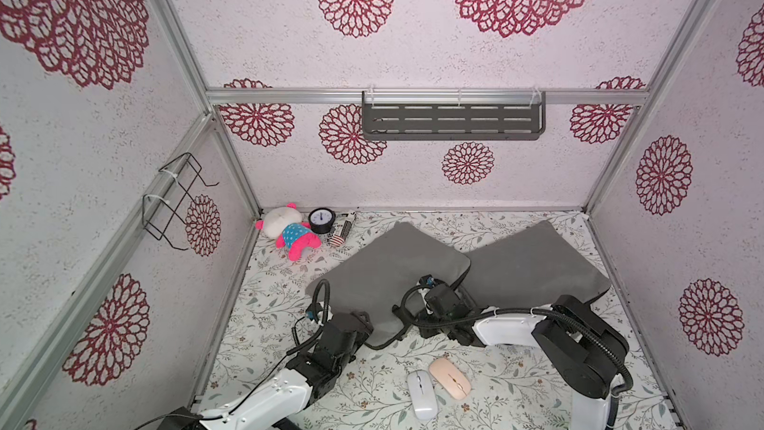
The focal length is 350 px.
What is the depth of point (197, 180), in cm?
86.3
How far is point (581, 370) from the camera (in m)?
0.497
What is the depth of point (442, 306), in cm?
77.8
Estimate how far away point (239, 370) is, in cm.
88.2
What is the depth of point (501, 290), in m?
0.993
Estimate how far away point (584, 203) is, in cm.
126.9
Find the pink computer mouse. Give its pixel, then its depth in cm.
(447, 375), 85.0 cm
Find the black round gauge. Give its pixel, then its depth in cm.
(321, 221), 116.8 cm
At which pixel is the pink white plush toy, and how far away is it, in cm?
(287, 224), 109.9 cm
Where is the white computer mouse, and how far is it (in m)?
(422, 396), 0.825 m
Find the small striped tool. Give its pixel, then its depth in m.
(341, 231), 1.128 m
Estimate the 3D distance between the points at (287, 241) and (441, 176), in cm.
54.3
